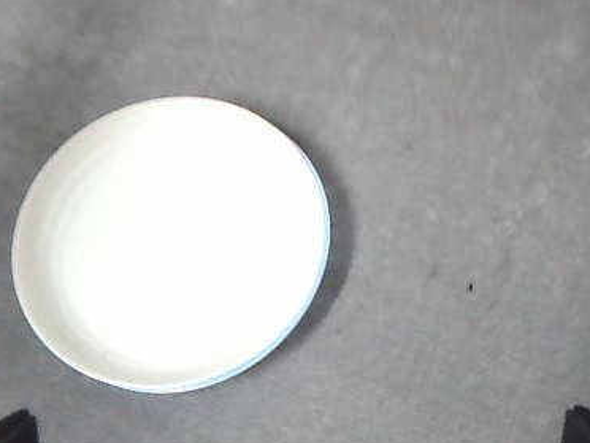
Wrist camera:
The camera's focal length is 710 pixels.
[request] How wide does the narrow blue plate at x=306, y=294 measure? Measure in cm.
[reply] 21.0 centimeters
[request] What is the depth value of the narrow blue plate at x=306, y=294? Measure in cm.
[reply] 44.2 centimeters
